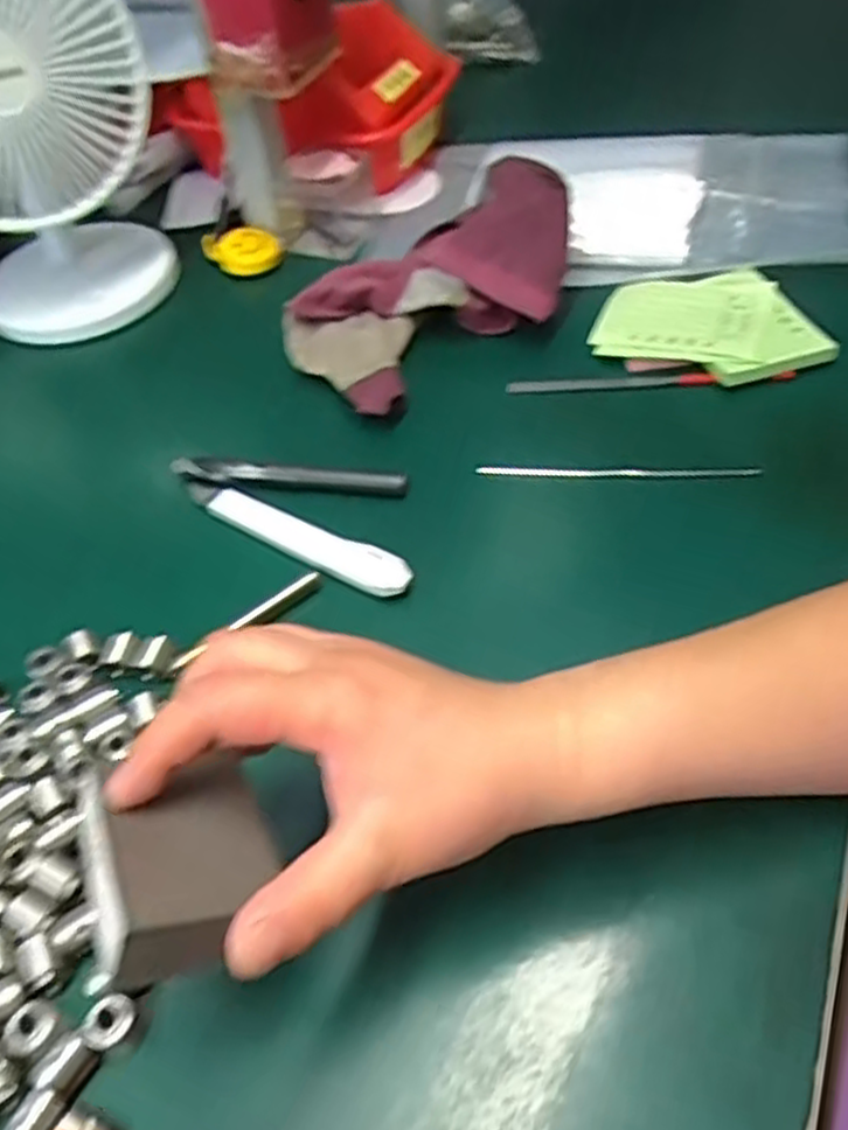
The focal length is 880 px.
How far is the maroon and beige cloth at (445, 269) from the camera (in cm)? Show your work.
Edge pixels: (295, 369), (567, 190)
Real size parallel to the image plane: about 20.0 cm
Size in pixels = sqrt((567 - 295)^2 + (369 - 190)^2) = 326 px
Distance from the camera = focal length * real size / size in pixels = 880 * 20.0 / 326 = 54.0 cm
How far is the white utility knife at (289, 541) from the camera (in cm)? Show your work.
Edge pixels: (188, 491), (409, 586)
Real size parallel to the image plane: about 12.4 cm
Size in pixels = sqrt((409 - 188)^2 + (586 - 491)^2) = 241 px
Distance from the camera = focal length * real size / size in pixels = 880 * 12.4 / 241 = 45.3 cm
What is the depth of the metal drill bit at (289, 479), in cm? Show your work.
Edge pixels: (170, 467), (408, 488)
Real size parallel to the image plane: about 13.0 cm
Size in pixels = sqrt((408 - 170)^2 + (488 - 467)^2) = 239 px
Distance from the camera = focal length * real size / size in pixels = 880 * 13.0 / 239 = 47.9 cm
